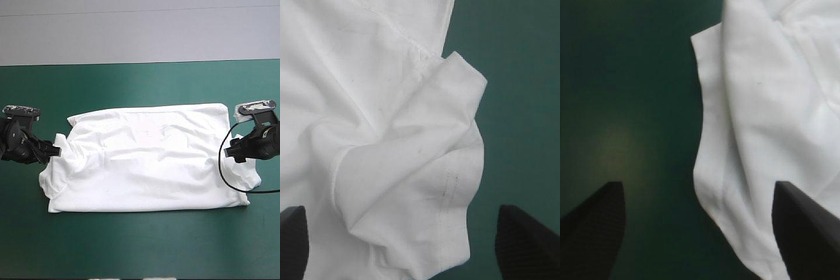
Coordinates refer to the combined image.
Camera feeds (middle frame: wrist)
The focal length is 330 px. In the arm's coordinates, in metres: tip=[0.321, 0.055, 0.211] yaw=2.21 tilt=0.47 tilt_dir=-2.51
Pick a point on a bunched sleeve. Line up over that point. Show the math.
Bunched sleeve: at (417, 191)
Where the gripper would land: (396, 205)
Error right in the image ≈ 0.014 m
Error up in the image ≈ 0.010 m
Image right, in the arm's axes = (cos(yaw), sin(yaw)) = (cos(2.21), sin(2.21)) = (-0.597, 0.803)
Image up, in the arm's axes = (-sin(yaw), cos(yaw)) = (-0.803, -0.597)
Move = error right × image right + error up × image up = 0.014 × (-0.597, 0.803) + 0.010 × (-0.803, -0.597) = (-0.016, 0.005) m
New position = tip + move = (0.321, 0.055) + (-0.016, 0.005) = (0.305, 0.060) m
Distance to move = √((-0.016)² + 0.005²) = 0.017 m
Lined up already (within 0.02 m)? 0.017 < 0.02, so yes
